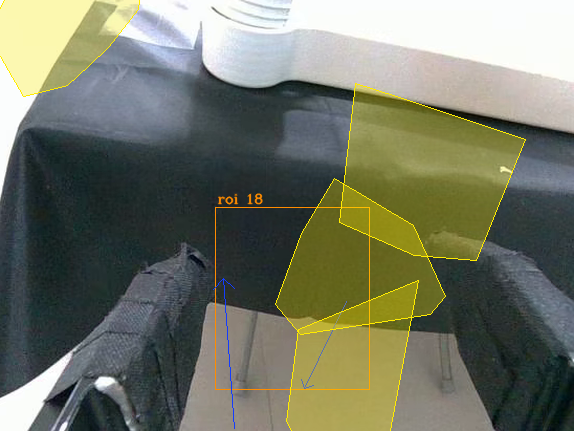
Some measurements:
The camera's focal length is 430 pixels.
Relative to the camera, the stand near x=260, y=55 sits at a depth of 22.9cm.
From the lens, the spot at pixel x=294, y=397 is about 82.5cm away.
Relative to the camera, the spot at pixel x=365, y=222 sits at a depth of 23.5cm.
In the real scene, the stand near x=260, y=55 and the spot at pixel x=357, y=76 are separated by 6.4cm, point to point.
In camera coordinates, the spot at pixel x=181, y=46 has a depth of 26.1cm.
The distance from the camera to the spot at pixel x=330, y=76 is 25.7cm.
